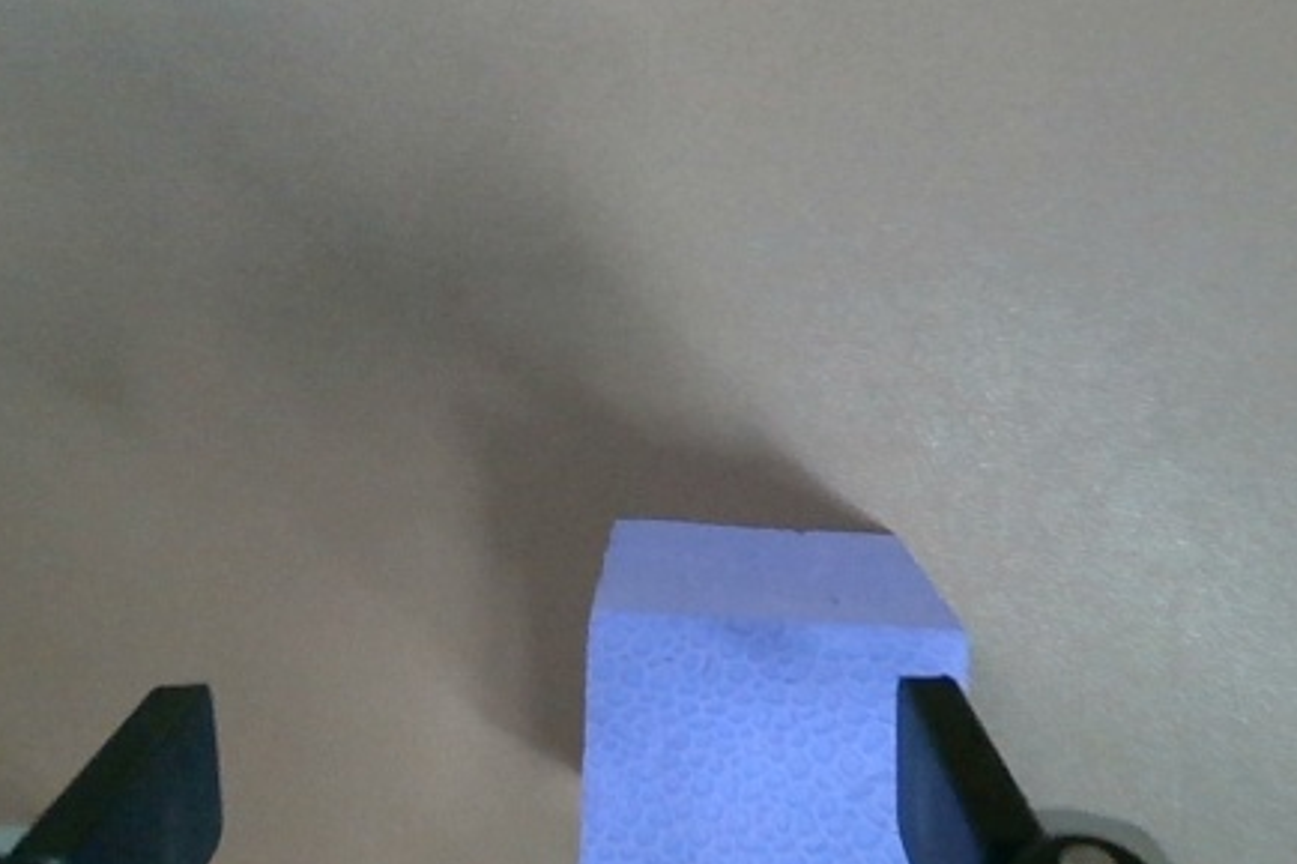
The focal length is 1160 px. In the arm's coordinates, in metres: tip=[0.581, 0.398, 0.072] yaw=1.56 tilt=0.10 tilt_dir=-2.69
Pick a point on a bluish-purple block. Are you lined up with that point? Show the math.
Bluish-purple block: at (751, 650)
Where the gripper would land: (595, 553)
Gap right in the image ≈ 0.029 m
Gap up in the image ≈ 0.001 m
Image right, in the arm's axes = (cos(yaw), sin(yaw)) = (cos(1.56), sin(1.56)) = (0.011, 1.000)
Image up, in the arm's axes = (-sin(yaw), cos(yaw)) = (-1.000, 0.011)
Move = gap right * image right + gap up * image up = 0.029 * (0.011, 1.000) + 0.001 * (-1.000, 0.011) = (-0.001, 0.029) m
Goal = tip + move = (0.581, 0.398) + (-0.001, 0.029) = (0.580, 0.427) m
Distance to move = sqrt((-0.001)^2 + 0.029^2) = 0.029 m
Lined up (within 0.02 m)? 0.029 >= 0.02, so no
